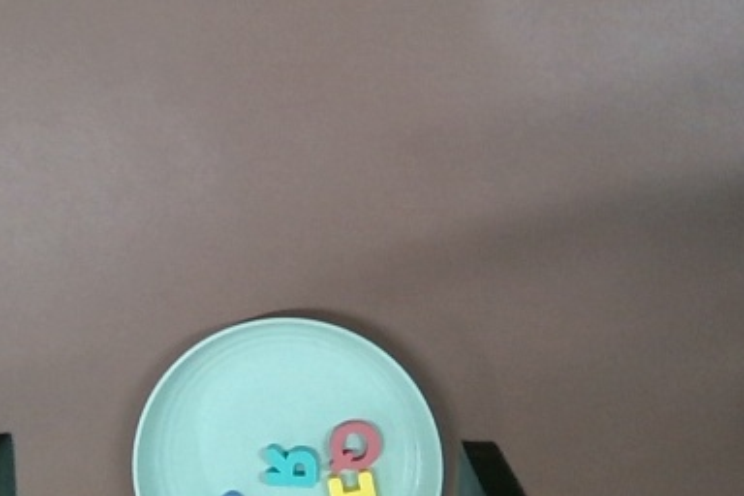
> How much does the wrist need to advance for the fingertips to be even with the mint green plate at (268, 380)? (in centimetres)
32.7 cm
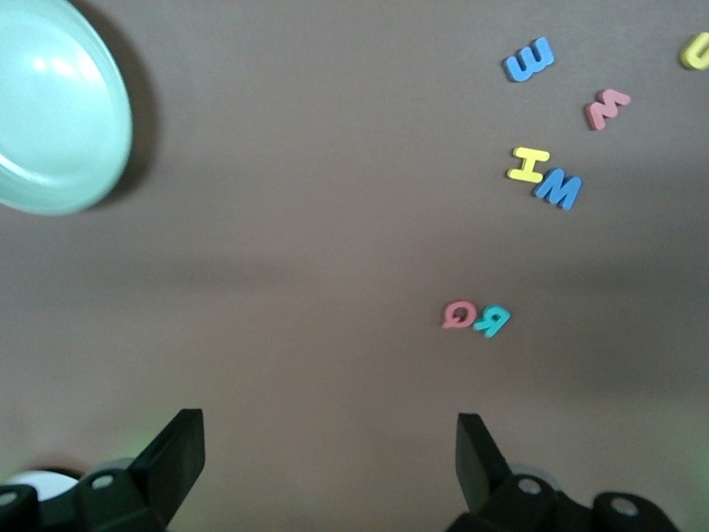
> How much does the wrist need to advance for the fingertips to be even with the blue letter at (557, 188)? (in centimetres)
25.8 cm
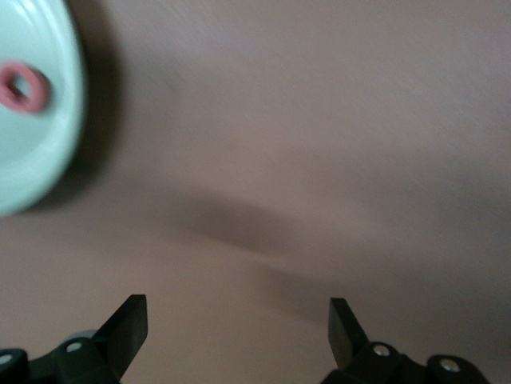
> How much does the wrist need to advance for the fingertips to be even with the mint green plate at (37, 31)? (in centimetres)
4.1 cm
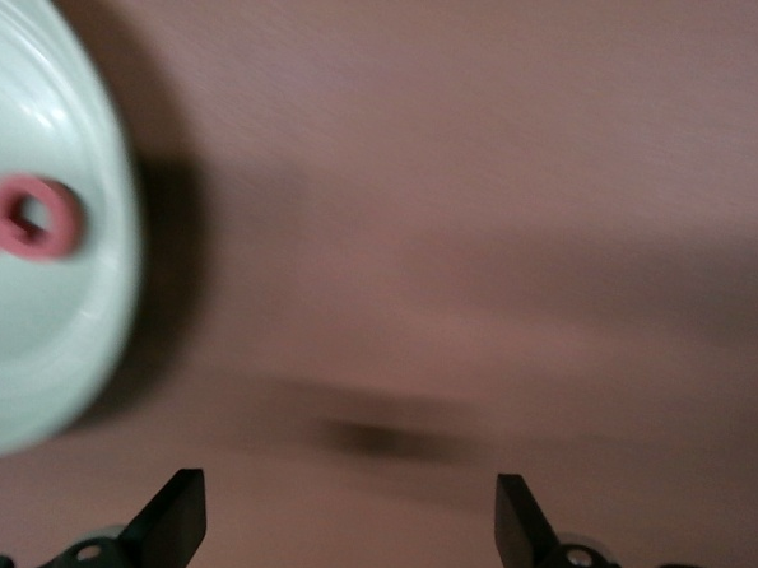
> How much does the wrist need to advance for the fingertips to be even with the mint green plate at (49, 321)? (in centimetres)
3.6 cm
